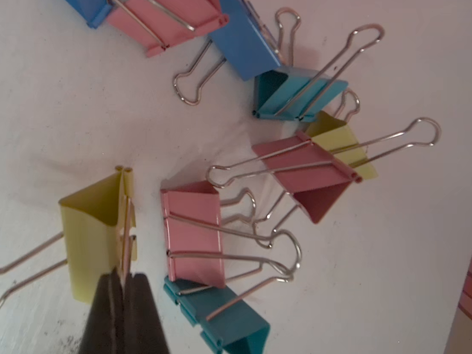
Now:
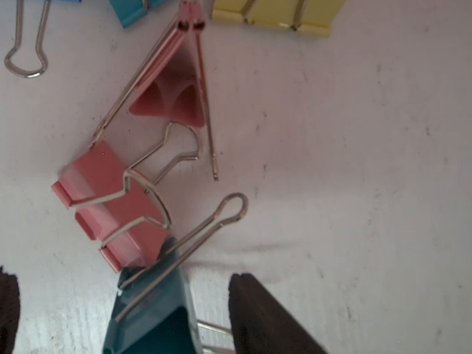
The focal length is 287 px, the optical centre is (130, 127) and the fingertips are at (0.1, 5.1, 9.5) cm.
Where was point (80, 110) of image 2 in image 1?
[202, 149]
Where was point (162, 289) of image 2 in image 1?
[234, 308]
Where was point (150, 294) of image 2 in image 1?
[227, 308]
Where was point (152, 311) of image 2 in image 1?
[235, 321]
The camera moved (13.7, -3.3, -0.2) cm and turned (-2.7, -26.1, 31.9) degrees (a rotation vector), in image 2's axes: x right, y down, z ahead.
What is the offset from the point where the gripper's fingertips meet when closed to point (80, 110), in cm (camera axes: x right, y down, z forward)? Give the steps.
Match in image 1: (202, 149)
Lens distortion: small
Corrected for the turn = (202, 149) rotated by (2.7, 26.1, -31.9) degrees = (361, 45)
Parallax in x = 361 - 80 = 281 px
Pixels from centre = 361 - 130 = 231 px
Depth = (focal length * move right - pixels from centre * move ahead) / parallax = (287 * 13.7 - 231 * (-0.2)) / 281 = (3931.9 - (-46.2)) / 281 = 3978.1 / 281 = 14.2 cm
Right of the camera = (x - centre x) * depth / focal length = (80 - 130) * 14.2 / 287 = -2.5 cm
Down from the camera = (y - centre y) * depth / focal length = (110 - 127) * 14.2 / 287 = -0.8 cm
Offset = (right, down, depth) - fingertips = (-2.5, -0.8, 14.2) - (0.1, 5.1, 9.5) = (-2.6, -5.9, 4.7) cm
Between the fingers? no
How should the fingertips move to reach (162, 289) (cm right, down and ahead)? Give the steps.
Match in image 1: (234, 308)
Lens distortion: small
Corrected for the turn = (234, 308) rotated by (2.7, 26.1, -31.9) degrees = (545, 206)
Parallax in x = 545 - 162 = 383 px
Pixels from centre = 545 - 130 = 415 px
Depth = (focal length * move right - pixels from centre * move ahead) / parallax = (287 * 13.7 - 415 * (-0.2)) / 383 = (3931.9 - (-83)) / 383 = 4014.9 / 383 = 10.5 cm
Right of the camera: about 1.2 cm
Down from the camera: about 5.5 cm
Offset = (right, down, depth) - fingertips = (1.2, 5.5, 10.5) - (0.1, 5.1, 9.5) = (1.1, 0.4, 1.0) cm
Between the fingers? maybe
